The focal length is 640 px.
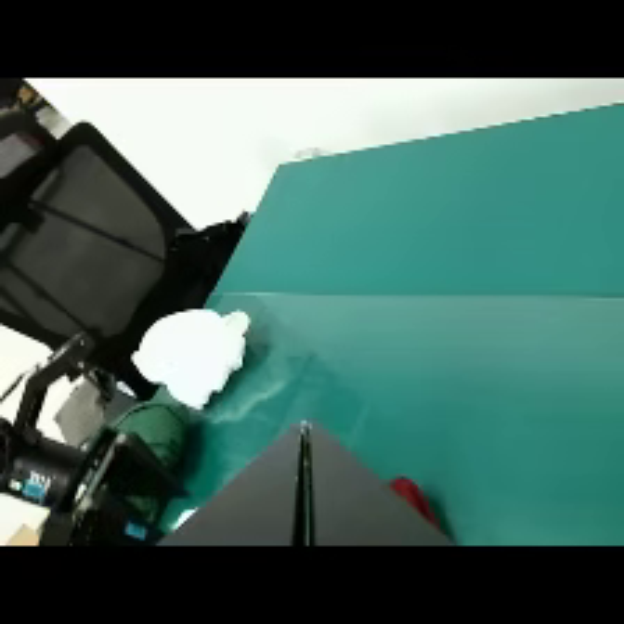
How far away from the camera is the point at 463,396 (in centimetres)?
75.2

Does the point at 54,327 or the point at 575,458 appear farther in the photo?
the point at 54,327

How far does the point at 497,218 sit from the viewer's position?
2.888ft

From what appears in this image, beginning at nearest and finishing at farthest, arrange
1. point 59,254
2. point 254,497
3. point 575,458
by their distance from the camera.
point 254,497 < point 575,458 < point 59,254

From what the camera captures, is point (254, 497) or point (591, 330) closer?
point (254, 497)

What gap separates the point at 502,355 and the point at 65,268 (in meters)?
1.161

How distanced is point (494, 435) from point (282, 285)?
1.610ft

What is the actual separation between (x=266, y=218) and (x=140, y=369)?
379 millimetres

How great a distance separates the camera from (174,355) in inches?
42.08

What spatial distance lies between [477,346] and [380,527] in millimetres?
710

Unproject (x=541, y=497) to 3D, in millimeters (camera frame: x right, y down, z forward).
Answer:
(269, 149, 635)

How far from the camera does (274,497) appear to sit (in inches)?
4.79

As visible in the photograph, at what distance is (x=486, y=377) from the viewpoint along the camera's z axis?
748 millimetres

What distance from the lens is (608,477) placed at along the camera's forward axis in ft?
1.999

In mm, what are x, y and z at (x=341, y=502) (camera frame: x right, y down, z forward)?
(14, 30, 123)

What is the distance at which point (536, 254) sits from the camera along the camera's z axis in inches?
31.74

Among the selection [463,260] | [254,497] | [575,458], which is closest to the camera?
[254,497]

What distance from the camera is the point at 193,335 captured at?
1.068 m

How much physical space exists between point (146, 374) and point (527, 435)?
2.195 ft

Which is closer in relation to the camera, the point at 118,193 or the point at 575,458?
the point at 575,458

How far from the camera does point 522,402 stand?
704 millimetres

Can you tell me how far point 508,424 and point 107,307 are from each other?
3.955ft

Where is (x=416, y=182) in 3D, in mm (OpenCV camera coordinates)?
(235, -265, 1028)
